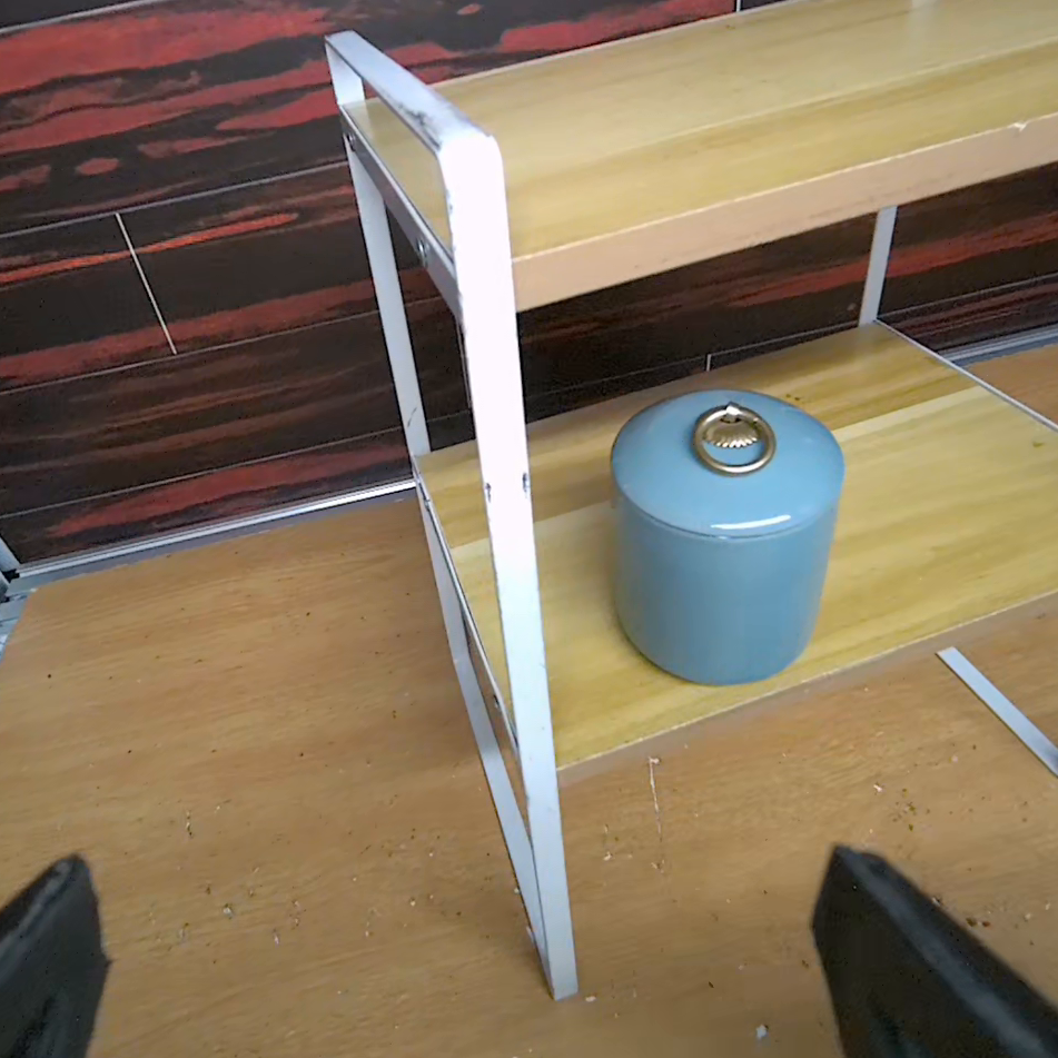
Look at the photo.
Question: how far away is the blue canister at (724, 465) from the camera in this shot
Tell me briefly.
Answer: From the viewpoint of this photo, the blue canister at (724, 465) is 23.2 cm away.

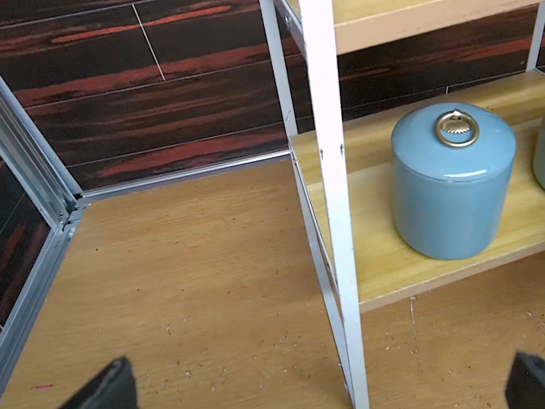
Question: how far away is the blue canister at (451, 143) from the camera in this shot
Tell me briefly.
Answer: From the viewpoint of this photo, the blue canister at (451, 143) is 22.4 cm away.

